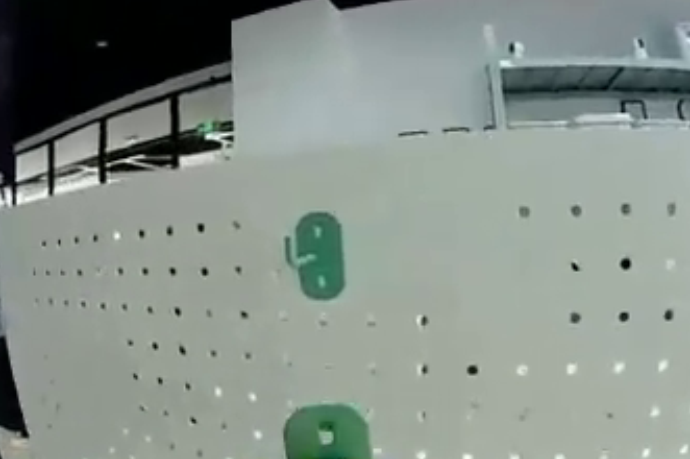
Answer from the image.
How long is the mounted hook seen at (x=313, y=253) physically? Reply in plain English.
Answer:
At its longest, the mounted hook seen at (x=313, y=253) measures roughly 4.6 cm.
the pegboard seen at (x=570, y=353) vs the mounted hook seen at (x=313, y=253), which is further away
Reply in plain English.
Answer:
Of the pegboard seen at (x=570, y=353) and the mounted hook seen at (x=313, y=253), the one with the larger depth is the mounted hook.
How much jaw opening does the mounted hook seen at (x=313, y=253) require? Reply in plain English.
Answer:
A gripper closing on the mounted hook seen at (x=313, y=253) needs an opening of about 3.1 cm.
